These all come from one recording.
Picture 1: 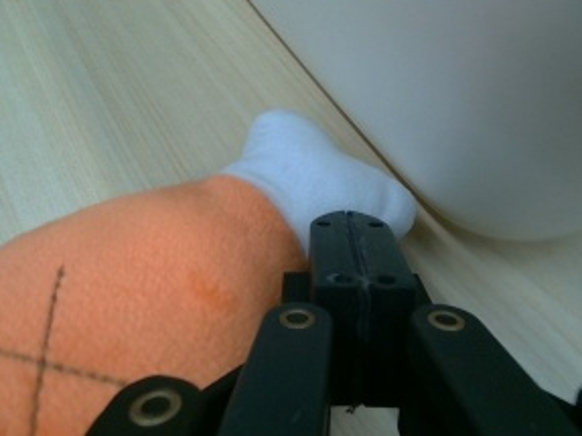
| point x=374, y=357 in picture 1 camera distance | 3.0 inches |
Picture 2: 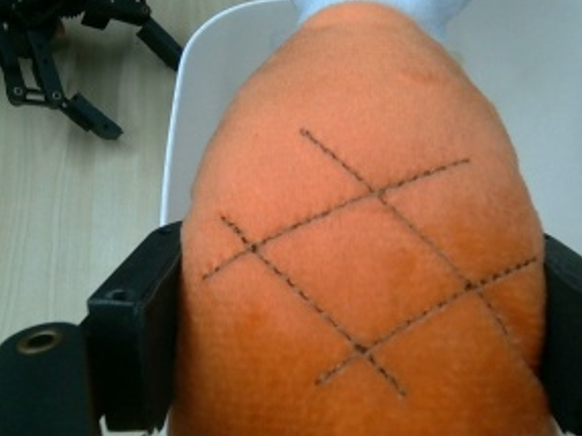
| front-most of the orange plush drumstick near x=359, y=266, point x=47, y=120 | the orange plush drumstick near x=359, y=266 |
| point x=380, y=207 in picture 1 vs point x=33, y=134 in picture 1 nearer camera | point x=380, y=207 in picture 1 |
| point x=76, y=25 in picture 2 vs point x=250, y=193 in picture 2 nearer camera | point x=250, y=193 in picture 2 |
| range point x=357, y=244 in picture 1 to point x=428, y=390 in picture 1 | 1.3 inches |
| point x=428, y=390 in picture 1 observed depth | 2.5 inches |
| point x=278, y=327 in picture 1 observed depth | 2.7 inches |
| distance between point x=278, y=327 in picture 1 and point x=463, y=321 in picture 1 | 1.1 inches |
